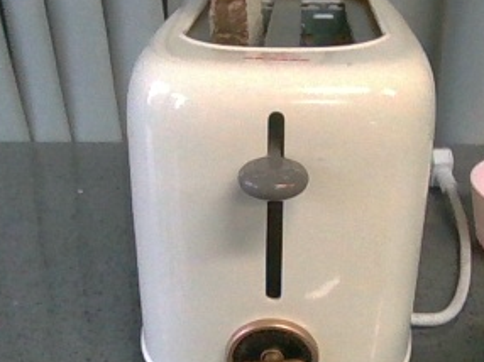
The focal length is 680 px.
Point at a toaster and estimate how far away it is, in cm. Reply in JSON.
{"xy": [281, 151], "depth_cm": 24.6}
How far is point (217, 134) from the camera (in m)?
0.249
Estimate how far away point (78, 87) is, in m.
0.612
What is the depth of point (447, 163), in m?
0.525
